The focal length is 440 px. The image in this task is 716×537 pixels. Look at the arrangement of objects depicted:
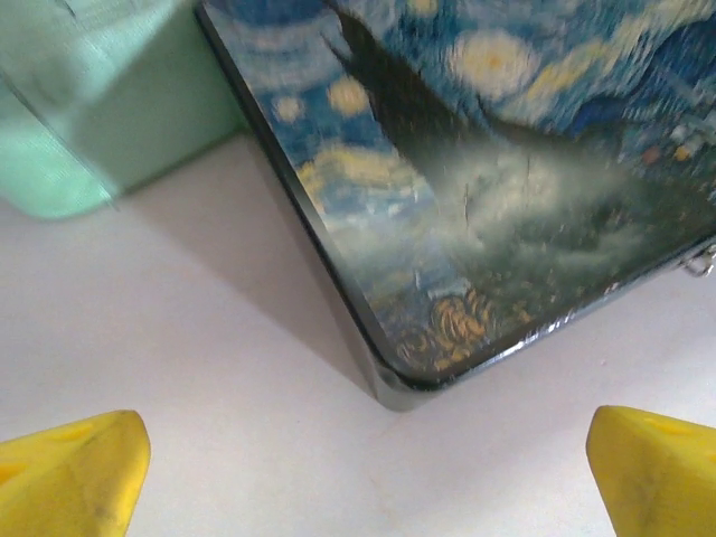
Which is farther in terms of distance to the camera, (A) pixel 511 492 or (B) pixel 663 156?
(A) pixel 511 492

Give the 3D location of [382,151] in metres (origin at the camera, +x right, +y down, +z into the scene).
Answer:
(0.008, -0.038, 0.143)

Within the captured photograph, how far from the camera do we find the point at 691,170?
0.139 metres

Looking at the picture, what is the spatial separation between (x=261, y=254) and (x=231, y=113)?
7.3 centimetres

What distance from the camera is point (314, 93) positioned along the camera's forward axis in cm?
15.3

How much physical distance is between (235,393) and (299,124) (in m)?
0.121

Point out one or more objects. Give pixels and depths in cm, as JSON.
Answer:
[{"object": "pouch", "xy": [90, 124], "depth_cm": 18.3}]

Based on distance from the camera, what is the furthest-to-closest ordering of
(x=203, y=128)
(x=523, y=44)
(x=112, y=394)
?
(x=203, y=128) > (x=112, y=394) > (x=523, y=44)

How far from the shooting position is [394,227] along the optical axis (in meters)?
0.132

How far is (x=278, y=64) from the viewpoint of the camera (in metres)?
0.158

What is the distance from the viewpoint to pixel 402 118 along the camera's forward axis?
0.485ft

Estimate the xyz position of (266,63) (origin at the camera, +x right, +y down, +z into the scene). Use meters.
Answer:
(-0.033, -0.074, 0.159)

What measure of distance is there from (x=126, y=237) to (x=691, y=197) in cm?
24.2

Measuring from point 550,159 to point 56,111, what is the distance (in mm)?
185

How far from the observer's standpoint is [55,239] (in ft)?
0.746

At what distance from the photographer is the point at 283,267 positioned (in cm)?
22.1

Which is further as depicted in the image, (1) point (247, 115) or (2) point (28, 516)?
(1) point (247, 115)

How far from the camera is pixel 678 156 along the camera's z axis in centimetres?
14.1
